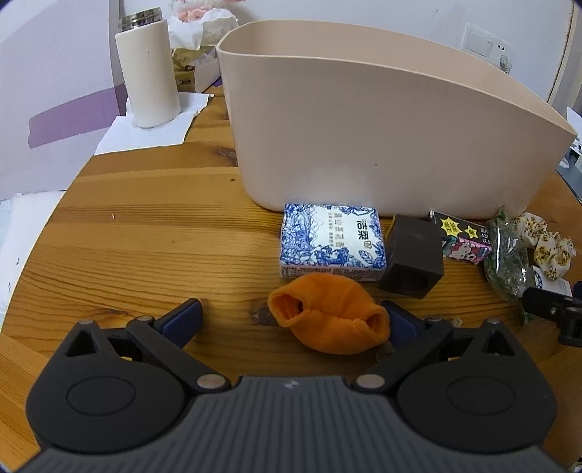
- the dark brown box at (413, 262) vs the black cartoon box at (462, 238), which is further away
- I think the black cartoon box.
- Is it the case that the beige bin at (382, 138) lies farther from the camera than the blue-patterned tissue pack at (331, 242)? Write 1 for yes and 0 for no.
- 0
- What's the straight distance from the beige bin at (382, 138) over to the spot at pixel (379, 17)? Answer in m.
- About 0.521 m apart.
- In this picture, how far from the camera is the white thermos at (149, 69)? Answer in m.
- Roughly 0.234 m from the viewpoint.
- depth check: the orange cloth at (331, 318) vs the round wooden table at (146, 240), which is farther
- That's the round wooden table.
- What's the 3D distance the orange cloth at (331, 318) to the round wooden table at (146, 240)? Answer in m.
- Somewhere around 0.147 m.
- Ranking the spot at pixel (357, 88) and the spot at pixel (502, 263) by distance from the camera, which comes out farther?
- The spot at pixel (502, 263) is deeper.
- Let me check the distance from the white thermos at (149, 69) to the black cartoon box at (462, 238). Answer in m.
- approx 0.350 m
